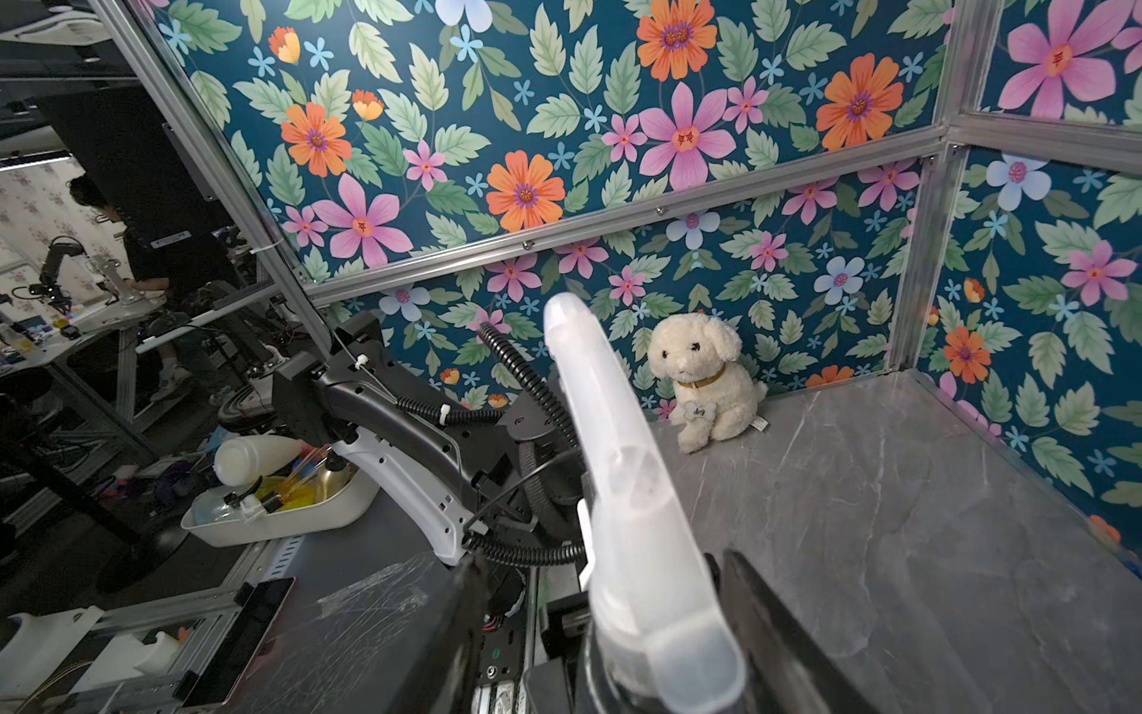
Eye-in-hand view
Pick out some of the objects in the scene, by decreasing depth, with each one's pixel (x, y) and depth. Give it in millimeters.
- white plastic bottle: [239, 461]; 751 mm
- white plastic bin: [347, 506]; 741 mm
- cream plush dog: [718, 399]; 682 mm

